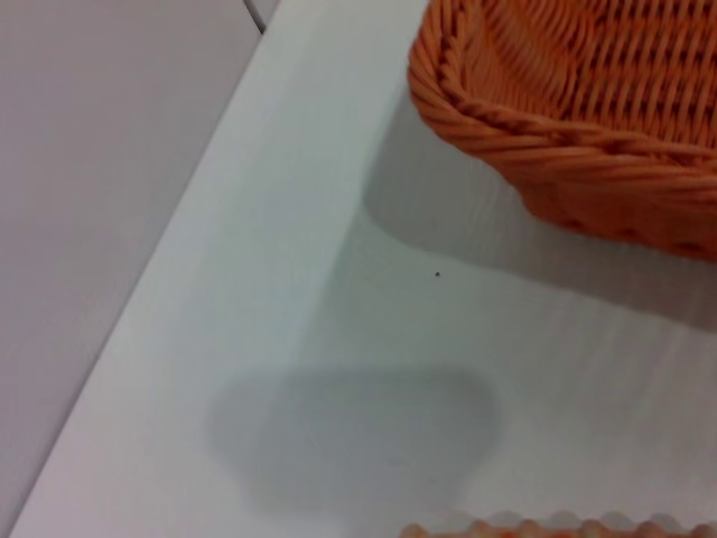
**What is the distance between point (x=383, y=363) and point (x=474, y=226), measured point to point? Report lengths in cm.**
The actual distance between point (x=383, y=363) and point (x=474, y=226) is close to 6.5 centimeters.

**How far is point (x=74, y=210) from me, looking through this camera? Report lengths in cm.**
Along the camera's viewing axis, point (x=74, y=210) is 25.9 centimeters out.

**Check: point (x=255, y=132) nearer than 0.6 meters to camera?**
Yep

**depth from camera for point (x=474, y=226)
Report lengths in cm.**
Point (x=474, y=226) sits 27.1 centimeters from the camera.

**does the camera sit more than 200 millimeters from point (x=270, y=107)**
Yep

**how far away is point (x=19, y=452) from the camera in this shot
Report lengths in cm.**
Point (x=19, y=452) lies at roughly 27.3 centimeters from the camera.

